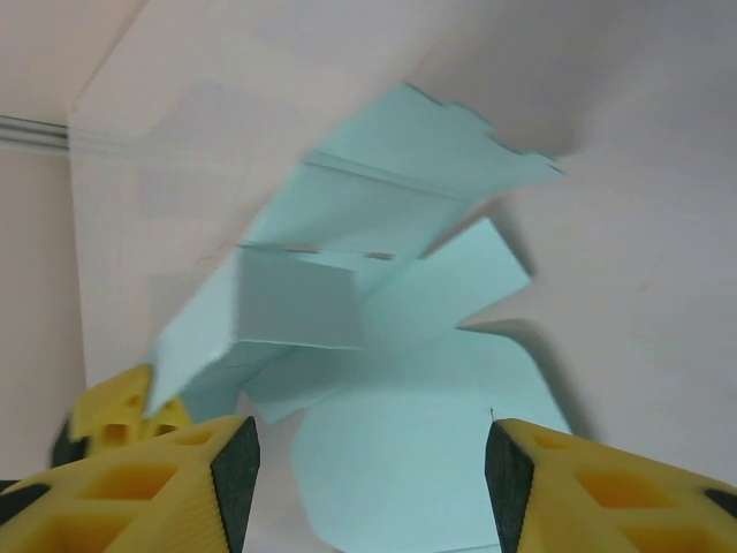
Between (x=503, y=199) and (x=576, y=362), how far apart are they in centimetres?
7.8

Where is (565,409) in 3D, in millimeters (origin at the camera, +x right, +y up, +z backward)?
(85, -57, -192)

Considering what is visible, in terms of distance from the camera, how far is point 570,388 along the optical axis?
0.19m

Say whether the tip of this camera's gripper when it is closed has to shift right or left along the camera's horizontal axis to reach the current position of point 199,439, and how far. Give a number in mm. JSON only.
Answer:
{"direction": "left", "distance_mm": 31}

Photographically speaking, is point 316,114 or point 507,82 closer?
point 507,82

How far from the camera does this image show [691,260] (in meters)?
0.16

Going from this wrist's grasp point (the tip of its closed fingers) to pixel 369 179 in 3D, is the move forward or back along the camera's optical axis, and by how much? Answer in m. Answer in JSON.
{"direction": "forward", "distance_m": 0.062}

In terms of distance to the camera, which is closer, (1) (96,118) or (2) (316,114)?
(2) (316,114)

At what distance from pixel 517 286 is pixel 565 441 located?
5.29 inches

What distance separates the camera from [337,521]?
0.30 m

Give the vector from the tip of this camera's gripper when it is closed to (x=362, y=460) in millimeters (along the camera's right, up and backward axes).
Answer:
(-4, -80, -186)

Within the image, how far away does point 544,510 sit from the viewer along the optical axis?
66mm

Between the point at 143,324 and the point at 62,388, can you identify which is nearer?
the point at 143,324

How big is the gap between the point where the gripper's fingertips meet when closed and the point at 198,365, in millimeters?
89

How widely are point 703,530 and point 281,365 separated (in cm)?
29.9

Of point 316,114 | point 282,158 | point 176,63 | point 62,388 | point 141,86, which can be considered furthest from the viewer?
point 62,388

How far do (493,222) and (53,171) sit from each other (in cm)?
81.0

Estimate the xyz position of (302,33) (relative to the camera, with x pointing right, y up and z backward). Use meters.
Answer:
(-0.043, 0.164, -0.303)

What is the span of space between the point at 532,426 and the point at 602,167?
5.27 inches

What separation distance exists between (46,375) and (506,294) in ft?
2.52

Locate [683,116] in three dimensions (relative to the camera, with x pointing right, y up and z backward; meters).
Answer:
(0.113, 0.057, -0.160)

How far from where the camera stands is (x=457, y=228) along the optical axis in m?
0.23

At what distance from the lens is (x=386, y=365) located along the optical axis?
26.4cm

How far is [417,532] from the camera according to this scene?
0.820 ft

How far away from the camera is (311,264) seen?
17.0 centimetres

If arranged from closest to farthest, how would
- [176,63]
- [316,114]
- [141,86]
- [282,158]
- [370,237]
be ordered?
[370,237], [316,114], [282,158], [176,63], [141,86]

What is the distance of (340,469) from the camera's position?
0.29m
